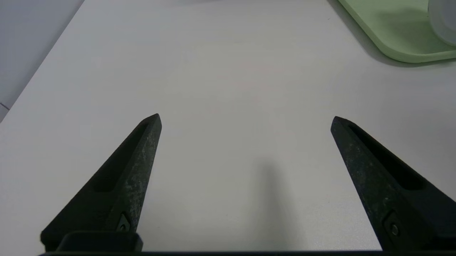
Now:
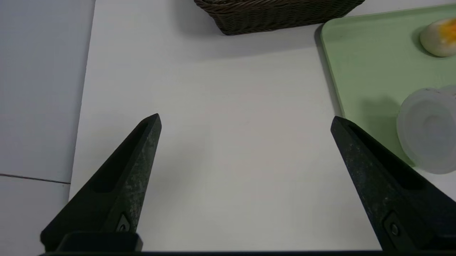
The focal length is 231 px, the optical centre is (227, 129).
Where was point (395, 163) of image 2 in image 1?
on the gripper
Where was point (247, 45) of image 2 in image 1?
out of view
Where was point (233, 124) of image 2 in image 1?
[222, 33]
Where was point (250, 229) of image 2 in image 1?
[244, 132]
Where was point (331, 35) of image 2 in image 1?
out of view
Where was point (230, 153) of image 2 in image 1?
[217, 56]
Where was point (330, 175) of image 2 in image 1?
[359, 66]
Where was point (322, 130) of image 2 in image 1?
[338, 27]
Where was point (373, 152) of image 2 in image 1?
on the gripper
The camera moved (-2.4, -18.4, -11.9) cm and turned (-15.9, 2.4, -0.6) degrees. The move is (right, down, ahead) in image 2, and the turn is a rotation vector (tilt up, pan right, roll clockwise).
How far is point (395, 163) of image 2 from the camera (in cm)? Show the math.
Same point in image 1: it moves with the camera, so can't triangulate
Estimated depth ≈ 8.7 cm
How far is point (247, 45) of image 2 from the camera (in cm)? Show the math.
Same point in image 1: out of view, so can't triangulate
Estimated depth ≈ 40.5 cm
